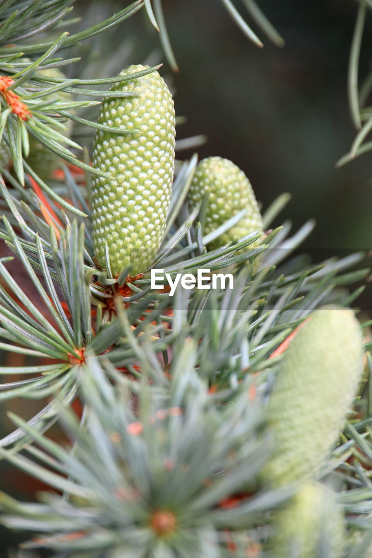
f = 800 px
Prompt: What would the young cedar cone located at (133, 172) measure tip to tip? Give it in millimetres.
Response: Judging from the image, the young cedar cone located at (133, 172) is about 35 mm long.

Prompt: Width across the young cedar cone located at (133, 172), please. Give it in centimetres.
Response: A grasp on the young cedar cone located at (133, 172) requires a jaw opening of about 1.3 cm.

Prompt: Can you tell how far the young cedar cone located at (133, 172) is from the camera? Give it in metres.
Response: The distance between the lens and the young cedar cone located at (133, 172) is 0.133 m.

